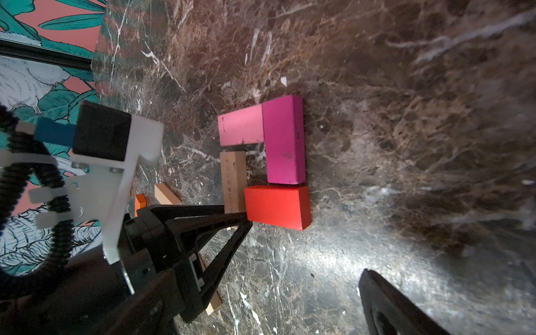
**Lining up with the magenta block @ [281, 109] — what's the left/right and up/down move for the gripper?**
right 1.1 cm / up 6.4 cm

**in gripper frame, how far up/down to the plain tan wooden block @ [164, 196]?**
down 8.6 cm

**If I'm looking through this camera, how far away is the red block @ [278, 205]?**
15.2 cm

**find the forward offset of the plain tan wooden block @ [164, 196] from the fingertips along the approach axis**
20.0 cm

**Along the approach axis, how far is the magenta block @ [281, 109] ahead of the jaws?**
8.0 cm

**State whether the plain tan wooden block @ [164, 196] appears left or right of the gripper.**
left

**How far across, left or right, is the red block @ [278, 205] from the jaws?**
right 0.9 cm

